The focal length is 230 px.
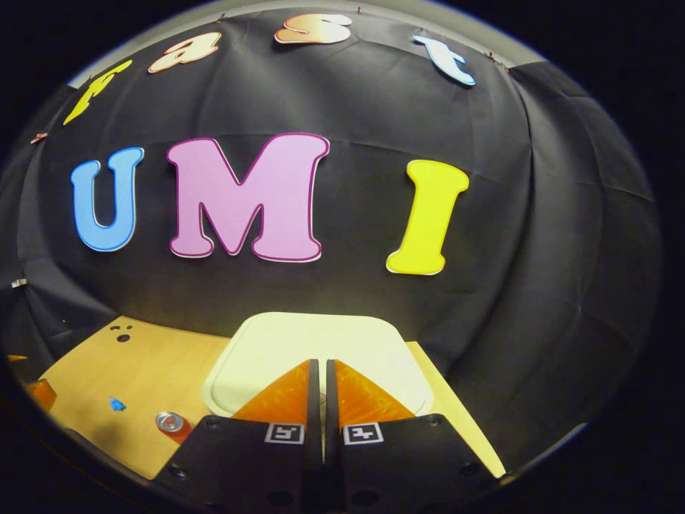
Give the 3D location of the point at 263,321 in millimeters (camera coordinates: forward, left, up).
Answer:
(271, 100, -94)

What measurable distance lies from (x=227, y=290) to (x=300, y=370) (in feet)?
1.47

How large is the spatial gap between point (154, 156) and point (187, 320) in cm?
52.6

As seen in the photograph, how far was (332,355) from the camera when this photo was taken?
0.21 metres

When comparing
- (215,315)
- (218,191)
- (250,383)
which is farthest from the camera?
(215,315)

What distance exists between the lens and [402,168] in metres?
0.43

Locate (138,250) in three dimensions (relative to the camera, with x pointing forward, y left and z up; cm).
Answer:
(41.5, 52.2, 2.6)

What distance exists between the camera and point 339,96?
36.6 cm

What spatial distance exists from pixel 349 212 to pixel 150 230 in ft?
1.56

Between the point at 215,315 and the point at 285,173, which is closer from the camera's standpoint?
the point at 285,173

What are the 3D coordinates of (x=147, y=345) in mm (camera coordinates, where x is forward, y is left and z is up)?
(451, 587, -306)

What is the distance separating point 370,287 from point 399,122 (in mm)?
427

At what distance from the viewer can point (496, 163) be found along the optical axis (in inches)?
17.54

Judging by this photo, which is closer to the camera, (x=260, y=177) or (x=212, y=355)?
(x=260, y=177)

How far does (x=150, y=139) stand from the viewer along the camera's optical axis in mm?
318

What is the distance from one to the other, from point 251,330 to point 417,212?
0.41 meters

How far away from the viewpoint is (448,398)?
0.41 metres

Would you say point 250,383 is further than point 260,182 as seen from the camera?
No

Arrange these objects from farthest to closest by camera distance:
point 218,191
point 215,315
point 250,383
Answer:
point 215,315 → point 218,191 → point 250,383

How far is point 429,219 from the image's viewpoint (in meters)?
0.47

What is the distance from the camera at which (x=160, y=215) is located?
1.298 ft

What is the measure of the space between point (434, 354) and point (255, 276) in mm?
625

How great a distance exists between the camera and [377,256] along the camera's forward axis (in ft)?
1.63
